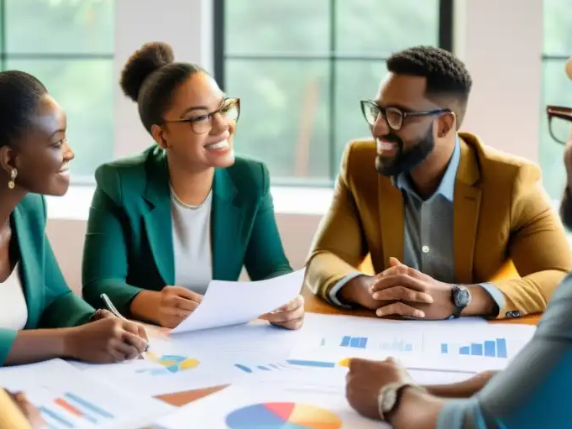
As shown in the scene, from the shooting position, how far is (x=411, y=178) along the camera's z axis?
8.47 feet

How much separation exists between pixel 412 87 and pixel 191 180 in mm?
629

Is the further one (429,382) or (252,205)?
(252,205)

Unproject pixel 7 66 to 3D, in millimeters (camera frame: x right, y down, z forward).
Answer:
(-1347, -714, 4626)

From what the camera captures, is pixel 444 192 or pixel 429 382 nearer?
pixel 429 382

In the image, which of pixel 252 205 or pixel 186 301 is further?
pixel 252 205

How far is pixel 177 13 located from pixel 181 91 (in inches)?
64.2

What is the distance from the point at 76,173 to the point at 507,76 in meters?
2.08

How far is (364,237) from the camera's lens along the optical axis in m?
2.60

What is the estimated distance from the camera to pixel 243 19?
4336 millimetres

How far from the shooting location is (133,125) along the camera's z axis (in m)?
4.05

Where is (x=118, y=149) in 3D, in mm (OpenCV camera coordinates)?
(-712, -274, 4060)

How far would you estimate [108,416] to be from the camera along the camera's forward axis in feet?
4.89

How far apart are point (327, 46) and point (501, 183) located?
2039 mm

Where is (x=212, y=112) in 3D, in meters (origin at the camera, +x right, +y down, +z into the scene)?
(-0.19, -0.26, 2.44)

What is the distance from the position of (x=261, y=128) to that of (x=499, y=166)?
2130 millimetres

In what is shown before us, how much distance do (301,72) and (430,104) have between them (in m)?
1.94

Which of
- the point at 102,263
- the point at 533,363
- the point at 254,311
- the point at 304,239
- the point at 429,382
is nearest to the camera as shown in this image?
the point at 533,363

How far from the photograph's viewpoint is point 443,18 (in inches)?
164

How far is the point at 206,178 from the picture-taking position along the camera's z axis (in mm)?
2535

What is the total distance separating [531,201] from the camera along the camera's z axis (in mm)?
2432

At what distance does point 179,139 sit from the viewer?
2446mm

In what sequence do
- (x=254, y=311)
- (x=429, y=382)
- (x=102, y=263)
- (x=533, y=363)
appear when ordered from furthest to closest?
(x=102, y=263) > (x=254, y=311) > (x=429, y=382) > (x=533, y=363)
